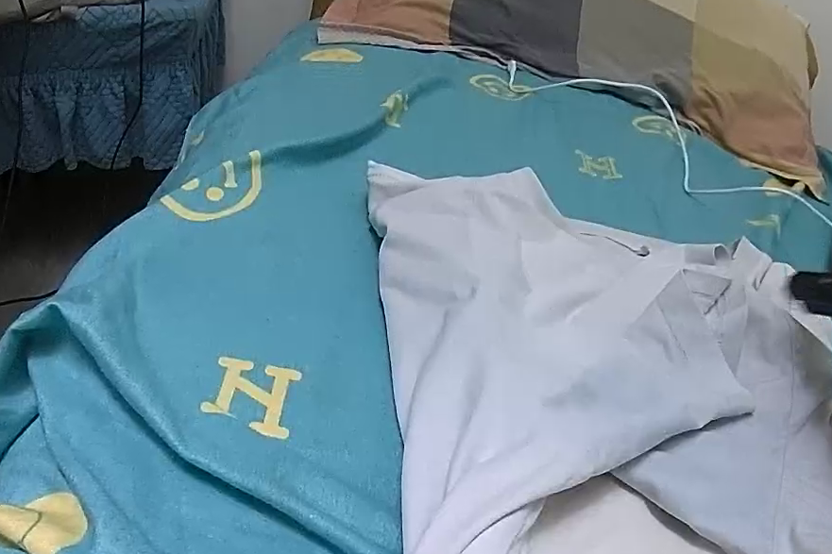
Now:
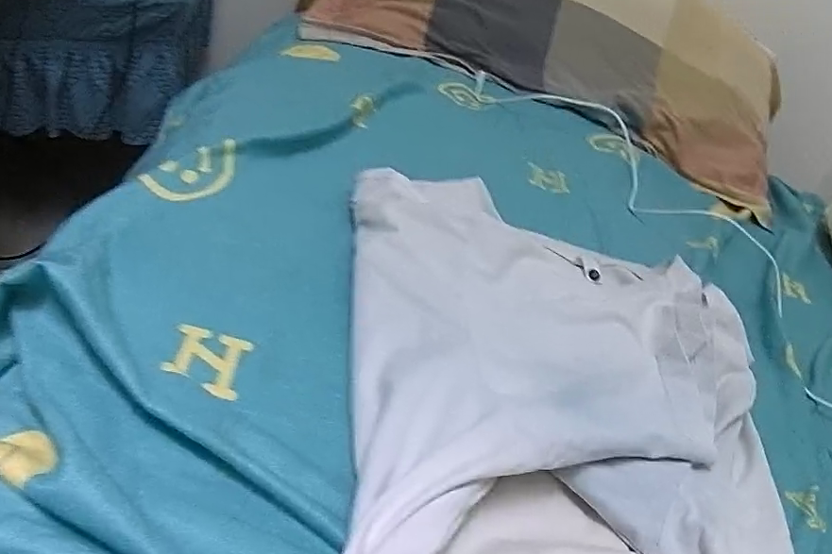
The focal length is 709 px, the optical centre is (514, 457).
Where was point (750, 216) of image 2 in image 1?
[804, 188]
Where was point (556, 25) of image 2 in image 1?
[583, 7]
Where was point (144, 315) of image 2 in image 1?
[176, 351]
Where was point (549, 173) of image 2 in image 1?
[598, 159]
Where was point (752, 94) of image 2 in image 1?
[790, 63]
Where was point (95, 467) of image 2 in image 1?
[133, 535]
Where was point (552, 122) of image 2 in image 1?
[593, 107]
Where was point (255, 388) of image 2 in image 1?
[309, 422]
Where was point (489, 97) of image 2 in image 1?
[524, 86]
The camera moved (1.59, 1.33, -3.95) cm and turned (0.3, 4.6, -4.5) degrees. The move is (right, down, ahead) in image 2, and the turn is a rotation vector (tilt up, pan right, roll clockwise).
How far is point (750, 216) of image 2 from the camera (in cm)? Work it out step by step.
Same point in image 1: (804, 188)
Lens distortion: too large to triangulate
Depth by eye ~ 92.4 cm
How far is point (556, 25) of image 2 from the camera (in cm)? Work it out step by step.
Same point in image 1: (583, 7)
Lens distortion: too large to triangulate
Depth by eye ~ 85.9 cm
